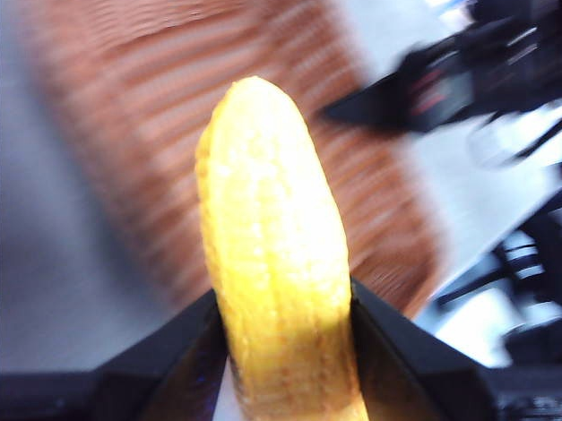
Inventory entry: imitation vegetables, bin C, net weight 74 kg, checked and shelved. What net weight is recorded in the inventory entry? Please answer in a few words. 74 kg
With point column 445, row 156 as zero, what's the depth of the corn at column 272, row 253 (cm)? Just about -43.4 cm.
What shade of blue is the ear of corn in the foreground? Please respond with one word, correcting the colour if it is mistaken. Yellow
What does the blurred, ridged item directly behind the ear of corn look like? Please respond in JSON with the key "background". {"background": "a reddish-brown ridged surface"}
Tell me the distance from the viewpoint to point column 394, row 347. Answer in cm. It's roughly 9.3 cm from the lens.
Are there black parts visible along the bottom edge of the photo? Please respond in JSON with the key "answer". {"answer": "yes"}
